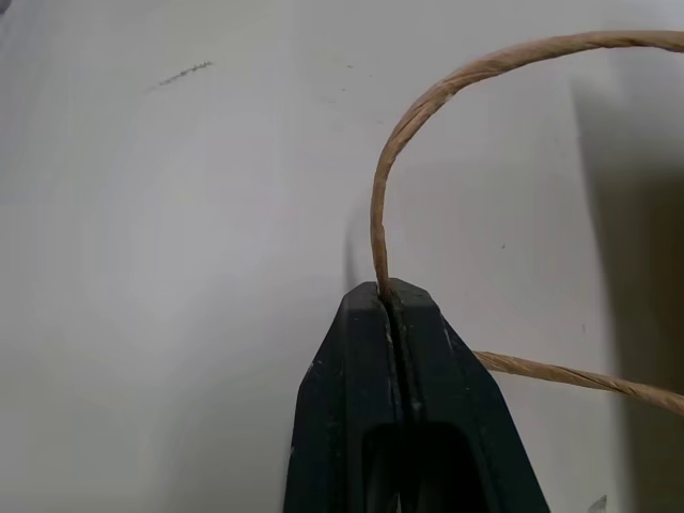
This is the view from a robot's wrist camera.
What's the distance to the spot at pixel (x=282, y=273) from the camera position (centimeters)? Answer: 11.0cm
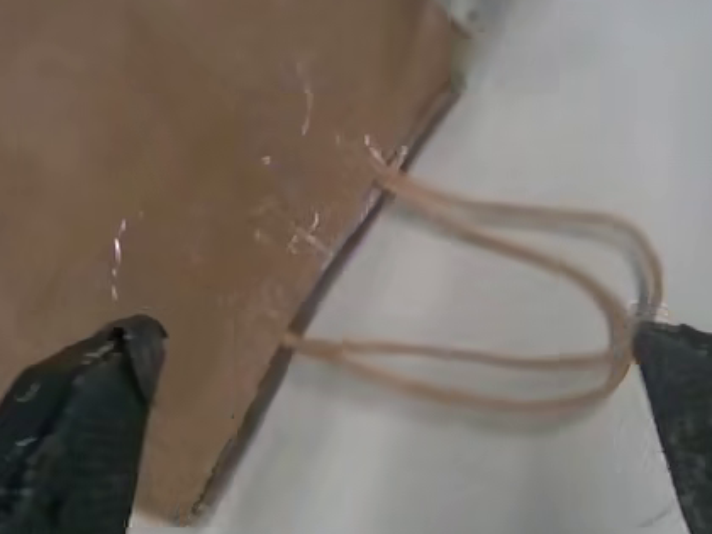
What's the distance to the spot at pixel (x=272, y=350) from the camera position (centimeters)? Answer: 20.8cm
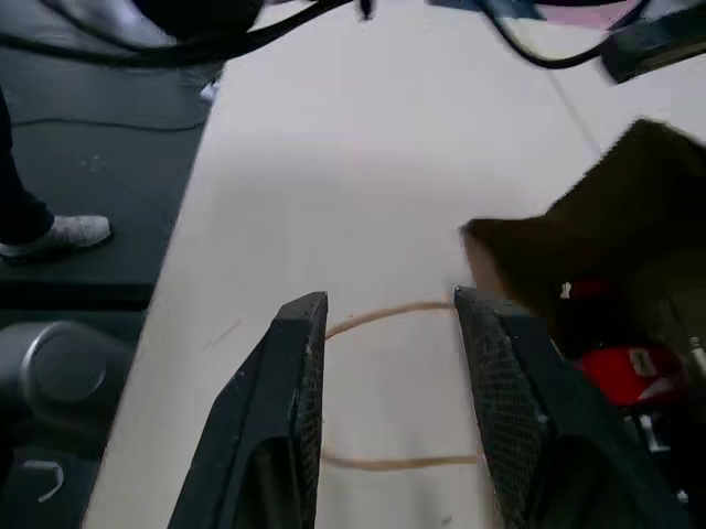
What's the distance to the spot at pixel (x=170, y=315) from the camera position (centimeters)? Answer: 25.1cm
